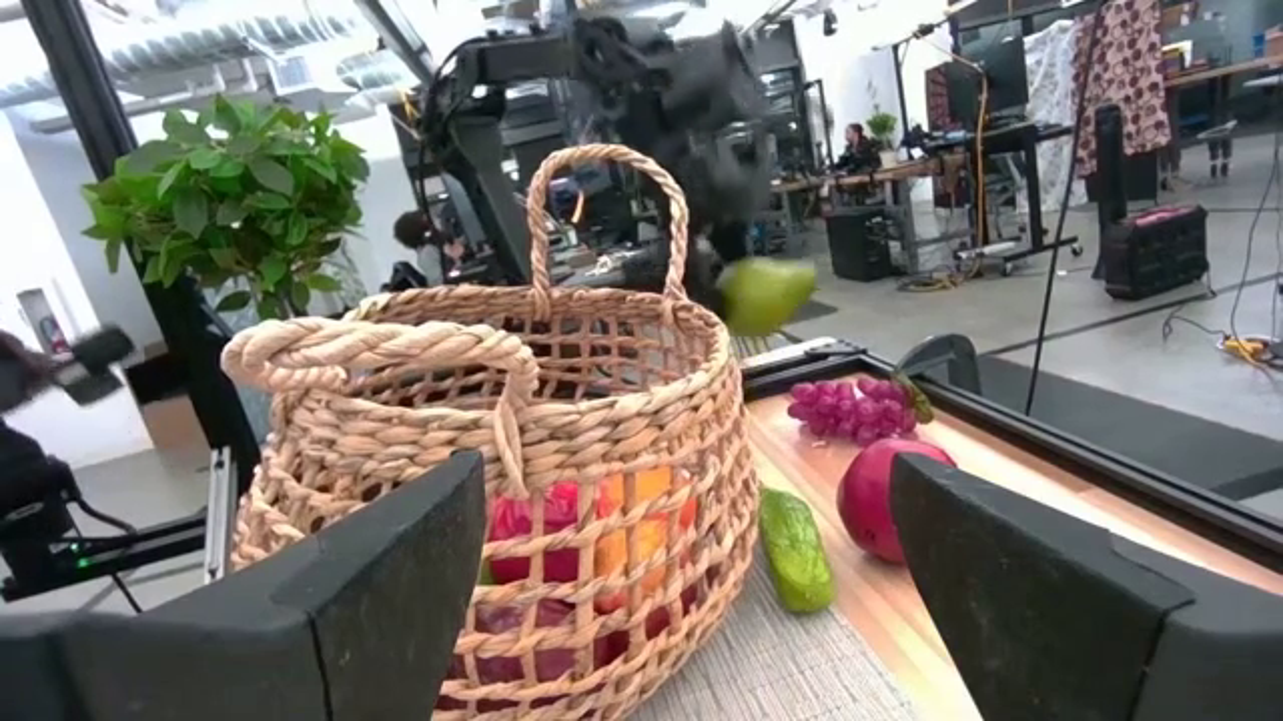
To grasp the small cucumber, the gripper must open about 1.5 inches.
In this photo, of the pear and the small cucumber, the one closer to the camera is the small cucumber.
The distance from the small cucumber at x=794, y=545 to the pear at x=766, y=295 is 9.0 inches.
